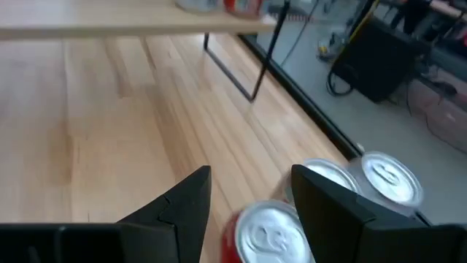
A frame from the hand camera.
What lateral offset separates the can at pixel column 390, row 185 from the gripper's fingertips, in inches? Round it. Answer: 5 inches right
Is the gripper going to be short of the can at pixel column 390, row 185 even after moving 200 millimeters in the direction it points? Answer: No
